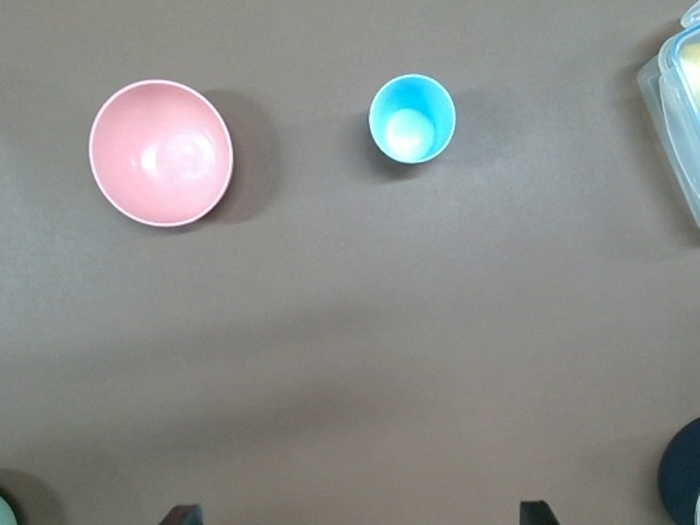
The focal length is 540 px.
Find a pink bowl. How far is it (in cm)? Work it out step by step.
Position in the image: (161, 148)
Edges: (160, 81), (160, 226)
Span in pixels = 226 - 81 = 145 px
Actual span ≈ 13.6 cm
Distance = focal length × actual span / span in pixels = 540 × 13.6 / 145 = 50.6 cm
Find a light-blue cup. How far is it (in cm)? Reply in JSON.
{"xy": [413, 110], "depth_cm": 54.5}
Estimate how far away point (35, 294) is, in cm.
57.2
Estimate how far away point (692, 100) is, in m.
0.48
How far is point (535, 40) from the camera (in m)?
0.54
